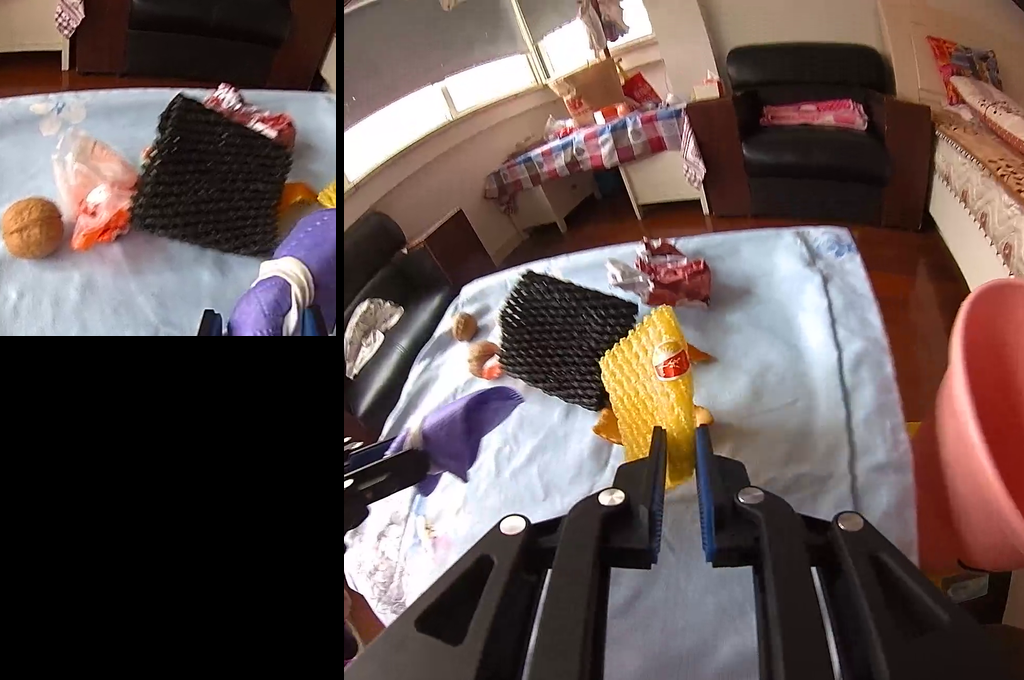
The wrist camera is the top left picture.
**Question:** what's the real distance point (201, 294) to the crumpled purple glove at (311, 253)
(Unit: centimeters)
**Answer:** About 10.6 centimeters.

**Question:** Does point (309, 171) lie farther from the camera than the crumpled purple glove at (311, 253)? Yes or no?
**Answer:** Yes.

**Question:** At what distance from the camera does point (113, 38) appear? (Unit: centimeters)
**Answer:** About 130.5 centimeters.

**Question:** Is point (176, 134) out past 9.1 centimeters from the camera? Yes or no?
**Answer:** Yes.

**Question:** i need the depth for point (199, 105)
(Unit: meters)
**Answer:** About 0.239 meters.

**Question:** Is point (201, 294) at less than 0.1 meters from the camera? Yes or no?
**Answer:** No.

